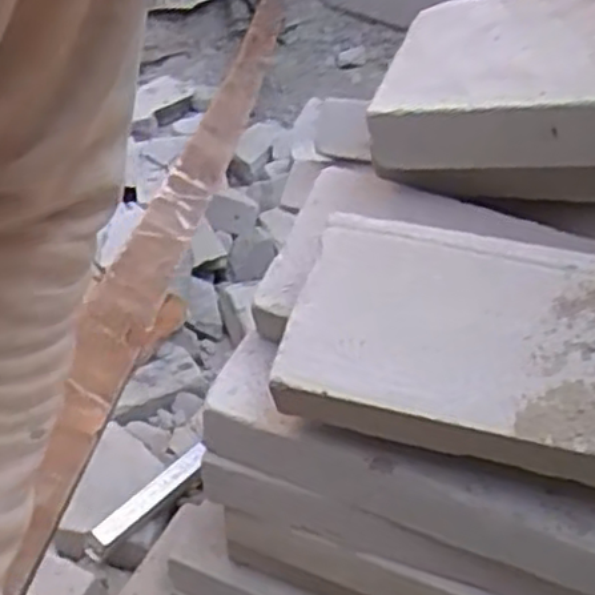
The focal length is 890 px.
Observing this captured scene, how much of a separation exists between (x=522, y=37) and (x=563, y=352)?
0.301 meters

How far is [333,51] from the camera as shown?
266.0 centimetres

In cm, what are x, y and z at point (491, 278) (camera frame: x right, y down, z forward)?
(18.2, -1.5, 85.0)

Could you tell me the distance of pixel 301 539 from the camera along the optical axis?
994mm

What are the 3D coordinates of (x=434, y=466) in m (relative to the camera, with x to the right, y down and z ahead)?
(0.132, 0.164, 0.844)

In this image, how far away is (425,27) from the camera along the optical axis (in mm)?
967

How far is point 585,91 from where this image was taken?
2.788 feet

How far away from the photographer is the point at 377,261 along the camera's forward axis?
900 millimetres

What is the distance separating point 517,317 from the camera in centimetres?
82.2

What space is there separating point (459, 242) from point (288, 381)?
0.226m

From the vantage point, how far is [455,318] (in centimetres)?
84.6

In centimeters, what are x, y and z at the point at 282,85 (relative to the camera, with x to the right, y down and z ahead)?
(-4.6, -61.5, 272.6)

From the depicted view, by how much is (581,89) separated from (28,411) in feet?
2.074

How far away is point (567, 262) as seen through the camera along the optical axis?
0.836 m

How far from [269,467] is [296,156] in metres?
1.228

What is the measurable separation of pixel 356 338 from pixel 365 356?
0.066 feet

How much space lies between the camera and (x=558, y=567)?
2.847 feet

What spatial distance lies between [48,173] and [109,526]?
3.396 ft
